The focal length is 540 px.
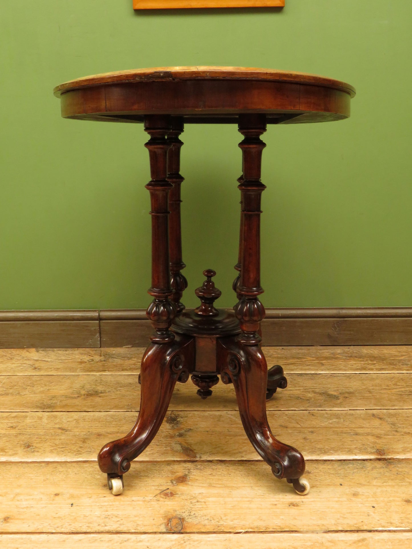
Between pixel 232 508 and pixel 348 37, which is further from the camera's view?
pixel 348 37

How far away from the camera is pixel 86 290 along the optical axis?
189 centimetres

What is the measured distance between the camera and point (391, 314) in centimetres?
190

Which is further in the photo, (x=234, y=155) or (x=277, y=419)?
(x=234, y=155)

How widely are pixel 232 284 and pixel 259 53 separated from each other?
0.75 metres

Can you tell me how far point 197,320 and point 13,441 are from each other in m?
0.51

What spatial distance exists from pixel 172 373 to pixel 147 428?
0.41 ft

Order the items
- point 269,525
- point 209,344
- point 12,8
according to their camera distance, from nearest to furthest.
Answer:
point 269,525, point 209,344, point 12,8

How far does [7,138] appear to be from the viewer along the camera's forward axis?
1798mm

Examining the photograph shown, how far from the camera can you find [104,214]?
6.03 feet

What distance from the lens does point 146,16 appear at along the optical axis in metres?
1.72

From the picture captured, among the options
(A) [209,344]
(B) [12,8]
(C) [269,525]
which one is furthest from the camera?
(B) [12,8]

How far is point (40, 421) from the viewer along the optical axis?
4.49 feet

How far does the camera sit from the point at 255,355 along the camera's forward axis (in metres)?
1.12

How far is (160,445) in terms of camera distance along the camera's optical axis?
1.25 m

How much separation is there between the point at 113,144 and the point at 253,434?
1098mm

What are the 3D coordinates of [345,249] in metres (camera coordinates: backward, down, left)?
(-1.87, -0.09, -0.48)

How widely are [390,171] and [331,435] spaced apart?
0.97m

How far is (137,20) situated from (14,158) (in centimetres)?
61

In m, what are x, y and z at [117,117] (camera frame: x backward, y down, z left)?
(-1.25, -0.36, 0.20)

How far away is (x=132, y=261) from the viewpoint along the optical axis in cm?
187

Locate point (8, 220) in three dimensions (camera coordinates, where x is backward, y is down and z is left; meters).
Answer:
(-1.85, -0.18, 0.68)
